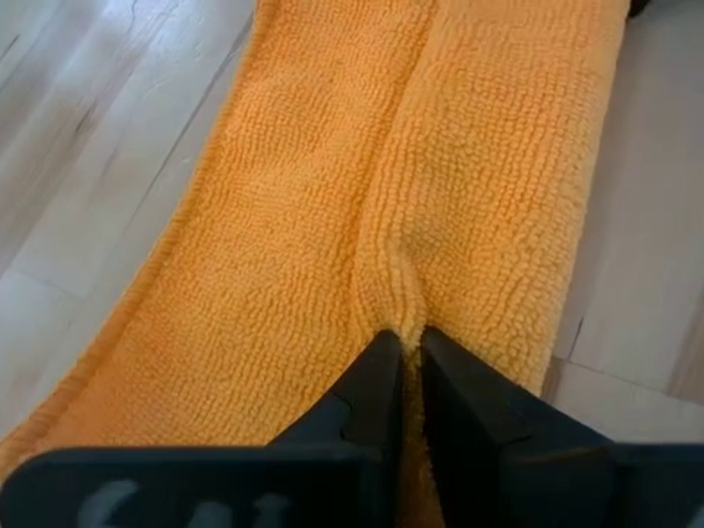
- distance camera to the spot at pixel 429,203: 115 mm
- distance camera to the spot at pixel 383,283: 111 mm
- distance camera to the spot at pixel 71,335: 152 mm
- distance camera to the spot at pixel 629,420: 97 mm
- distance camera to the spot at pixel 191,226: 144 mm
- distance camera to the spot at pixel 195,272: 137 mm
